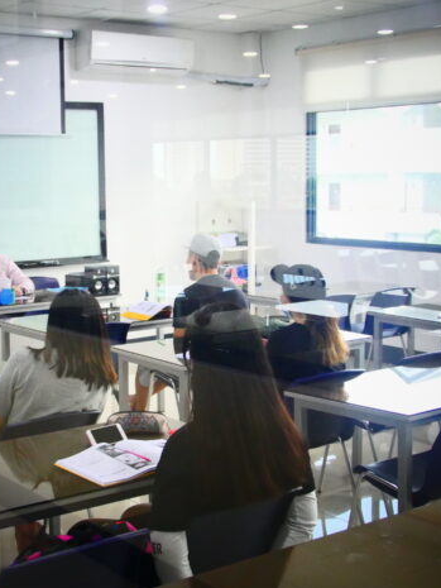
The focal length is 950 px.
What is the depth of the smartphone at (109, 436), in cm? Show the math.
Edges: (87, 439), (123, 429)
Physical span parallel to the image plane ~ 12.5 cm
Span in the image = sqrt((123 - 87)**2 + (439 - 429)**2) = 37 px
Distance from the camera = focal length * physical span / span in the image = 950 * 12.5 / 37 = 320.9 cm
